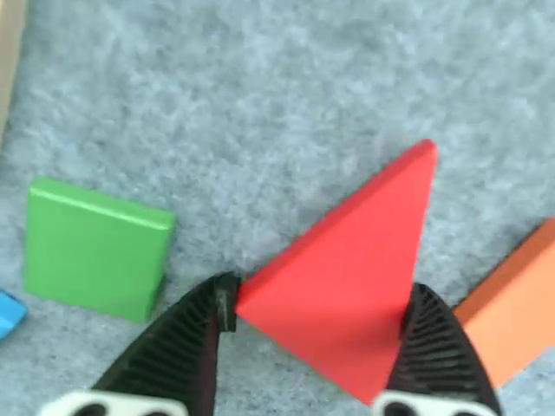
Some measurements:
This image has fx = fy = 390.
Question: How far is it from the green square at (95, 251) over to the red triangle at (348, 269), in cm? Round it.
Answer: 8 centimetres

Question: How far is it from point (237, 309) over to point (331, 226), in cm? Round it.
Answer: 4 centimetres

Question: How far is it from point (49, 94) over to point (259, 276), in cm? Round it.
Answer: 8 centimetres

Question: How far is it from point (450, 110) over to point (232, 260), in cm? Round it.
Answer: 8 centimetres

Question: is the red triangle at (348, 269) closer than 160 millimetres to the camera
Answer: Yes

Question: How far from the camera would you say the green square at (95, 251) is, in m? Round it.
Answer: 0.12 metres

